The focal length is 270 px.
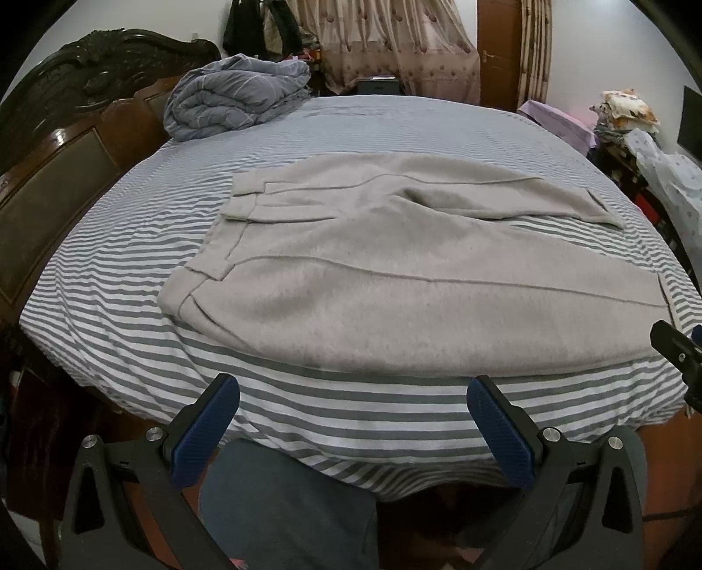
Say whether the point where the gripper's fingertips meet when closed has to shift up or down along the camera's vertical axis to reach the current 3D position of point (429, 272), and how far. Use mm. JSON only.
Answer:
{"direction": "up", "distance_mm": 62}

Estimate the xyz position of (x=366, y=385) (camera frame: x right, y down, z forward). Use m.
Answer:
(0.015, 0.078, 0.229)

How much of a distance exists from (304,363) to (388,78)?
3405 millimetres

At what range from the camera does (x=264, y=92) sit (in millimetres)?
765

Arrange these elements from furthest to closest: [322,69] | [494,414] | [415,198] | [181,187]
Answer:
[322,69]
[181,187]
[415,198]
[494,414]

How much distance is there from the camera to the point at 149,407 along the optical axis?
22.7 cm

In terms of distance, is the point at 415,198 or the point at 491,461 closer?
the point at 491,461

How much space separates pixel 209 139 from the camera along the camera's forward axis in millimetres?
794

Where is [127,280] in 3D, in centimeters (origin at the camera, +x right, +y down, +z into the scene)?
(-35.8, -2.5, 32.2)

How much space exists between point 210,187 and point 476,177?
0.529 metres

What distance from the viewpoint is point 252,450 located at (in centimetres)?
20.2

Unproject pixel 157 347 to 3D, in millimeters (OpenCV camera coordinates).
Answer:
(-220, 58, 247)

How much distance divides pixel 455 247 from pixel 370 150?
355 mm

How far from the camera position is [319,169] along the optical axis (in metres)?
0.437

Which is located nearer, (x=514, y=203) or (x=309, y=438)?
(x=309, y=438)

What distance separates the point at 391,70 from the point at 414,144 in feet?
9.678

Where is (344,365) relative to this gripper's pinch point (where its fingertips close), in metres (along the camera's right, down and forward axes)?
(-0.005, 0.024, 0.096)

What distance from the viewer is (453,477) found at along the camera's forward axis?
0.209m

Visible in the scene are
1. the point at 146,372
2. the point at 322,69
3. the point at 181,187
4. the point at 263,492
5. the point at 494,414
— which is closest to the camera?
the point at 494,414

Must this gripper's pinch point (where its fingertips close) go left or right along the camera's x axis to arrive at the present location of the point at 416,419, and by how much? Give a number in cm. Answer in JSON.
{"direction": "right", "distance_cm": 5.8}

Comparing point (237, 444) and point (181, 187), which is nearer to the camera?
point (237, 444)

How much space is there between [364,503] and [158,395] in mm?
246

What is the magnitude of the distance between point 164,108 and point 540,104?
3.077 metres

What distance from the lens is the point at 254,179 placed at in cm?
40.9

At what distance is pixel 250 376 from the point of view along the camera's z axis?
23.9cm

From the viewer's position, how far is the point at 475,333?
23.5 centimetres

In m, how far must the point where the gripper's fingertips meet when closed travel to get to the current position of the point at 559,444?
0.101
